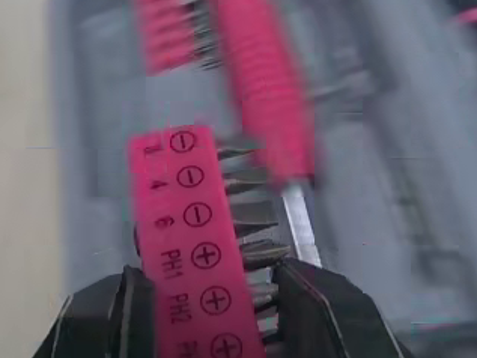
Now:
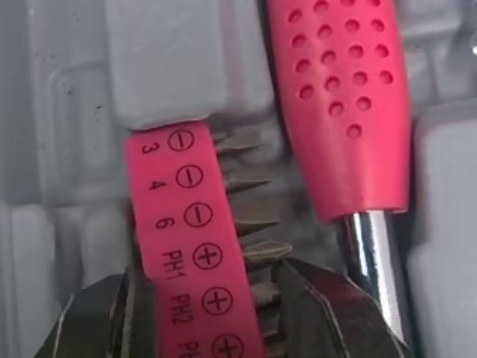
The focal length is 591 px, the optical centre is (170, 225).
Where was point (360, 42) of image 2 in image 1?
[276, 81]
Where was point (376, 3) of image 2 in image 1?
[286, 65]
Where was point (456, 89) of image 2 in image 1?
[330, 110]
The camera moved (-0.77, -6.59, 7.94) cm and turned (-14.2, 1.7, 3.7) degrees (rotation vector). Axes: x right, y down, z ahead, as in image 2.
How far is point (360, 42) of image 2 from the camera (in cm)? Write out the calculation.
Match in image 1: (276, 81)
Lens distortion: small
With the camera's turn undone = (276, 81) rotated by (14.2, -1.7, -3.7) degrees = (252, -93)
Shift in y = -93 − 42 = -135 px
Pixels from centre = -93 − 225 = -318 px
Depth = (focal length × move down − pixels from centre × move ahead) / shift = (591 × (-6.59) − (-318) × 7.94) / (-135) = (-3894.69 − (-2524.92)) / (-135) = -1369.77 / (-135) = 10.1 cm
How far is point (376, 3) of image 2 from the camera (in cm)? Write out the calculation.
Match in image 1: (286, 65)
Lens distortion: small
With the camera's turn undone = (286, 65) rotated by (14.2, -1.7, -3.7) degrees = (263, -114)
Shift in y = -114 − 3 = -117 px
Pixels from centre = -114 − 225 = -339 px
Depth = (focal length × move down − pixels from centre × move ahead) / shift = (591 × (-6.59) − (-339) × 7.94) / (-117) = (-3894.69 − (-2691.66)) / (-117) = -1203.03 / (-117) = 10.3 cm
